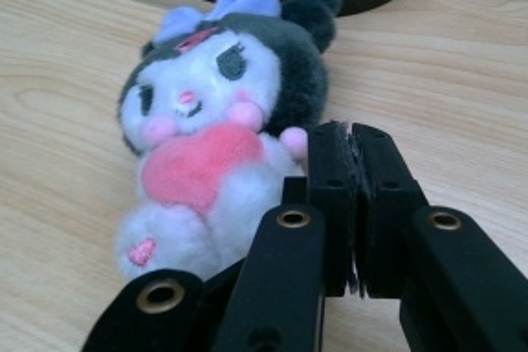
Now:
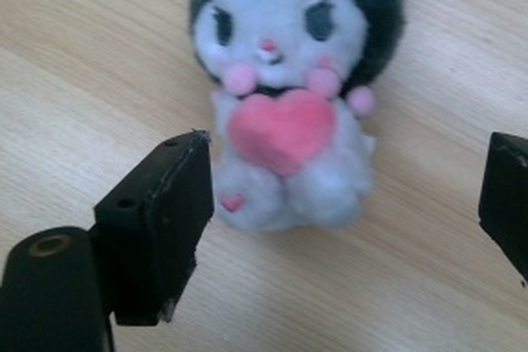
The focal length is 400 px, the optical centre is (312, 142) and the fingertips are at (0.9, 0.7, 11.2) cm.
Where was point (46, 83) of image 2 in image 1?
out of view
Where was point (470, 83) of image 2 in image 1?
[419, 155]
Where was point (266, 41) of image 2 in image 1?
[183, 94]
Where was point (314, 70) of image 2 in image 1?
[232, 105]
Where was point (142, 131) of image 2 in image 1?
[60, 239]
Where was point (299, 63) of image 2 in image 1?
[217, 104]
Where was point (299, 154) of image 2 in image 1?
[216, 171]
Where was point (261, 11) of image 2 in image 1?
[177, 70]
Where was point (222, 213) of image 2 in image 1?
[131, 270]
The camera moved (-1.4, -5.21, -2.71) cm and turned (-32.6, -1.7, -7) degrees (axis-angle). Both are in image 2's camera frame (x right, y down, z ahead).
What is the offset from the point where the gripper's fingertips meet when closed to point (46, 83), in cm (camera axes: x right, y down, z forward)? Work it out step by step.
In image 1: out of view, so can't triangulate
Depth ~ 16.3 cm
Right of the camera ~ -11.0 cm
Down from the camera ~ -2.4 cm
Offset = (right, down, depth) - fingertips = (-11.0, -2.4, 16.3) - (0.9, 0.7, 11.2) = (-11.9, -3.1, 5.1) cm
Between the fingers? no
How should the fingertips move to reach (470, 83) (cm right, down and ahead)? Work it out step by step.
In image 1: (419, 155)
Lens distortion: small
Without the rotation = (419, 155) rotated by (32.6, 1.7, 7) degrees = (462, -79)
Disparity in y = -79 - 83 = -162 px
Pixels from centre = -79 - 142 = -221 px
Depth = (focal length * move down - pixels from centre * move ahead) / disparity = (400 * (-5.21) - (-221) * (-2.71)) / (-162) = (-2084 - 598.91) / (-162) = -2682.91 / (-162) = 16.6 cm
Right of the camera = (x - centre x) * depth / focal length = (470 - 312) * 16.6 / 400 = 6.6 cm
Down from the camera = (y - centre y) * depth / focal length = (83 - 142) * 16.6 / 400 = -2.4 cm
Offset = (right, down, depth) - fingertips = (6.6, -2.4, 16.6) - (0.9, 0.7, 11.2) = (5.7, -3.1, 5.4) cm
Between the fingers? no
